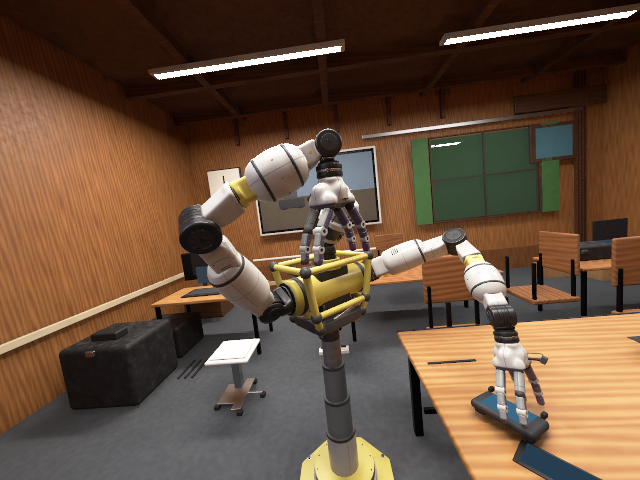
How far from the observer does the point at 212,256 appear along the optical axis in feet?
2.635

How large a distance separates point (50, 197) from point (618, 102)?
926.5 centimetres

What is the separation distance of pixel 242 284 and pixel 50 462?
2527 millimetres

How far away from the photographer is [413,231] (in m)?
5.598

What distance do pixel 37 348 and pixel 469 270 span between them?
3.958 m

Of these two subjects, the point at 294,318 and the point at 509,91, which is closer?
the point at 294,318

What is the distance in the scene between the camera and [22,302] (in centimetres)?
248.3

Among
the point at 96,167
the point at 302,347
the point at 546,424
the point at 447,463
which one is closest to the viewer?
the point at 546,424

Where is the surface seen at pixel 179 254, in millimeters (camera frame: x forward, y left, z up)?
(5013, 2799, -289)

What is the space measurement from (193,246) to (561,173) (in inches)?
285.39

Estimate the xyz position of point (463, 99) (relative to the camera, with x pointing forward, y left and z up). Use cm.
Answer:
(524.6, -299.2, 293.0)

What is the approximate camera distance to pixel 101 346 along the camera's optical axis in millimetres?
2376

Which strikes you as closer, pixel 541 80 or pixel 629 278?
pixel 629 278

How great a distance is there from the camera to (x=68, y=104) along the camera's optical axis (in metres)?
3.134

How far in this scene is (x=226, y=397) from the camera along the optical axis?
2.305m

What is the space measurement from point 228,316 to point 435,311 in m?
3.448

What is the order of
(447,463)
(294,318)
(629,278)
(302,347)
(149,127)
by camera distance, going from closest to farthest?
(294,318)
(447,463)
(629,278)
(302,347)
(149,127)

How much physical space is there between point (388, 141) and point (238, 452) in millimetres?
5532

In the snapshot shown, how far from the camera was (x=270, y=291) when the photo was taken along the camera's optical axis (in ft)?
3.458

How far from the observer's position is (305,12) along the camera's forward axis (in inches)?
117.00

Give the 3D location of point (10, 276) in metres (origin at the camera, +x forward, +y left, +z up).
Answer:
(2.413, 2.968, -0.350)

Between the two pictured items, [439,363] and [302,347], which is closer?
[439,363]

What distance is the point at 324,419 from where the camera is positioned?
2.011 meters
